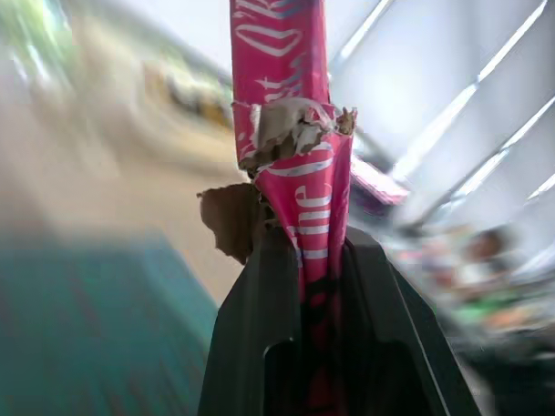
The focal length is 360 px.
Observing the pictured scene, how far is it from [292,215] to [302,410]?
0.122 feet

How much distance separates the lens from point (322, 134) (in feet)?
0.243

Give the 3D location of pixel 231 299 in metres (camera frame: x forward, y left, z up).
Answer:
(0.064, 0.008, -0.016)

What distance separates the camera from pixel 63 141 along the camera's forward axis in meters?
0.356

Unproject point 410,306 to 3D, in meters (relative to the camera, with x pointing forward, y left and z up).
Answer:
(0.065, -0.024, -0.018)

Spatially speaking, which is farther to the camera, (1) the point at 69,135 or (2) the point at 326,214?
(1) the point at 69,135

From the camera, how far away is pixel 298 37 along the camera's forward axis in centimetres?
8.9

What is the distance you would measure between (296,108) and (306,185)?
0.017m

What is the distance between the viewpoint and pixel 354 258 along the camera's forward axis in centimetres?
7.1

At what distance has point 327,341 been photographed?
0.237 feet

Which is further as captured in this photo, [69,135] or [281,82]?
[69,135]

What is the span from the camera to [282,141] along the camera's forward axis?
0.076 metres

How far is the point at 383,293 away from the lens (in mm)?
64

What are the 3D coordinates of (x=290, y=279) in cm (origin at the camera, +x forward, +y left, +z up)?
(6.4, -0.2, -1.3)

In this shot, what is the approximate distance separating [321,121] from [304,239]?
0.025m

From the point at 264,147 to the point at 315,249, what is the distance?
25 mm

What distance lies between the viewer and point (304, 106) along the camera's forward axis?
0.255 ft

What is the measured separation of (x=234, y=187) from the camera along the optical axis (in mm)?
97

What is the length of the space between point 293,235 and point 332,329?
2.1cm
